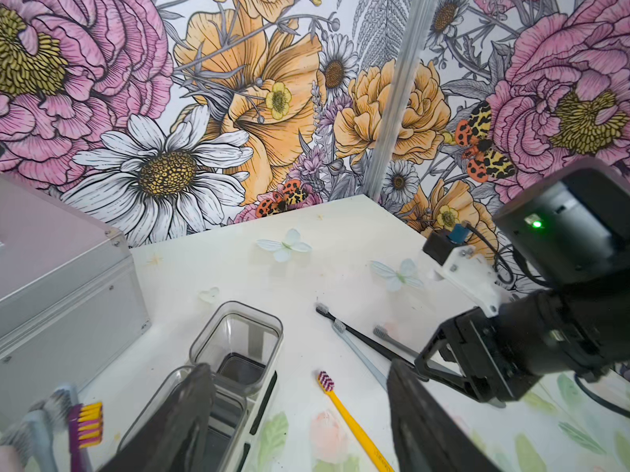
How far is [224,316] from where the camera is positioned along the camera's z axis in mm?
290

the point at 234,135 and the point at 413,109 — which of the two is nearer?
the point at 234,135

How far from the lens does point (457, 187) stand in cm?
65.4

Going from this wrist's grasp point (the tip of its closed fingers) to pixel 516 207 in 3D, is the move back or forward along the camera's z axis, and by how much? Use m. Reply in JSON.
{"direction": "forward", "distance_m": 0.103}

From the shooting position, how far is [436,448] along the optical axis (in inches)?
2.69

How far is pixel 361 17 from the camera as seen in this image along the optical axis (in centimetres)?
54.8

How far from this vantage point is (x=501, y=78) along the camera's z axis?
0.532m

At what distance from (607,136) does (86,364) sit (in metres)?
0.799

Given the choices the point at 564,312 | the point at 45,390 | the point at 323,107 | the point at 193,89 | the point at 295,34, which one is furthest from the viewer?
the point at 323,107

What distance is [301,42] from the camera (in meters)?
0.503

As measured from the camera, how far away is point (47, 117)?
34.8cm

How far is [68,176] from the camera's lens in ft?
1.293

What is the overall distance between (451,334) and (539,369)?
0.210ft

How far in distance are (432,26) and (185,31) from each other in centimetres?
53.8

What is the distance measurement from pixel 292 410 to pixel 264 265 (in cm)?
25.0

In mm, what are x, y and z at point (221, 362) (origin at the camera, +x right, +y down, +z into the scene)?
(-117, 147, 328)

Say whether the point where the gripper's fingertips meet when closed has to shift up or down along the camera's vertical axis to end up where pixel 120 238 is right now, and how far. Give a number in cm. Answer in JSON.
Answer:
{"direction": "up", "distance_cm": 4.5}

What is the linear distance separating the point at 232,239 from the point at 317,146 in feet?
0.976

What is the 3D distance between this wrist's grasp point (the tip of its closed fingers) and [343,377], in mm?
309

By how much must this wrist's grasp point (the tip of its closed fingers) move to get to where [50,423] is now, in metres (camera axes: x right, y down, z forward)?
(-0.138, 0.047, 0.041)

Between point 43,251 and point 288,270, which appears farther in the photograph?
point 288,270

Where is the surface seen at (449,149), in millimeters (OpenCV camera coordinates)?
(319, -194, 647)

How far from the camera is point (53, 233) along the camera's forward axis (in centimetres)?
27.0

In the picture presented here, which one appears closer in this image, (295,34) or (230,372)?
(230,372)

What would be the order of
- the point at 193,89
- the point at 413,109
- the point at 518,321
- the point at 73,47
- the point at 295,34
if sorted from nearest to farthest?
the point at 518,321, the point at 73,47, the point at 193,89, the point at 295,34, the point at 413,109

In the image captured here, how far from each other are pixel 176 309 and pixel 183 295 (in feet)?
0.091

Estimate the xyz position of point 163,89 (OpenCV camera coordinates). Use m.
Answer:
(-0.246, -0.221, 0.411)
